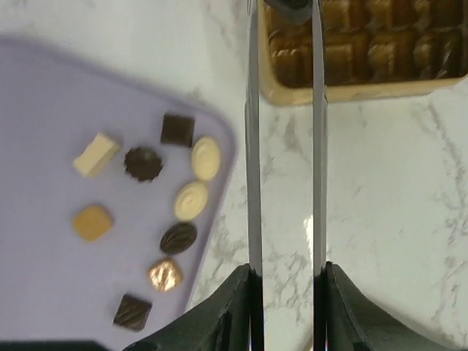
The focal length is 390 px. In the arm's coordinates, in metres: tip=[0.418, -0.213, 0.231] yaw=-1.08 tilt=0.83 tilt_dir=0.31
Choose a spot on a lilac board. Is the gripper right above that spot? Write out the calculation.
Lilac board: pixel (44, 284)
Spot straight below the gripper: (245, 228)
Error right in the picture ≈ -0.175 m
Error up in the picture ≈ -0.045 m
Picture right, in the arm's axes = (cos(yaw), sin(yaw)) = (cos(-1.08), sin(-1.08)) = (0.471, -0.882)
Picture up, in the arm's axes = (-sin(yaw), cos(yaw)) = (0.882, 0.471)
Move = error right × picture right + error up × picture up = -0.175 × (0.471, -0.882) + (-0.045) × (0.882, 0.471) = (-0.122, 0.133) m
New position = tip + move = (0.418, -0.213) + (-0.122, 0.133) = (0.296, -0.080) m
Length of the move = √((-0.122)² + 0.133²) = 0.180 m
Lined up (within 0.02 m)? 0.180 ≥ 0.02, so no
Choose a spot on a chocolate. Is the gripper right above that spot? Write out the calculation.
Chocolate: pixel (180, 237)
Spot straight below the gripper: (245, 228)
Error right in the picture ≈ -0.057 m
Error up in the picture ≈ -0.006 m
Picture right, in the arm's axes = (cos(yaw), sin(yaw)) = (cos(-1.08), sin(-1.08)) = (0.471, -0.882)
Picture up, in the arm's axes = (-sin(yaw), cos(yaw)) = (0.882, 0.471)
Move = error right × picture right + error up × picture up = -0.057 × (0.471, -0.882) + (-0.006) × (0.882, 0.471) = (-0.032, 0.047) m
New position = tip + move = (0.418, -0.213) + (-0.032, 0.047) = (0.386, -0.166) m
Length of the move = √((-0.032)² + 0.047²) = 0.057 m
Lined up (within 0.02 m)? 0.057 ≥ 0.02, so no
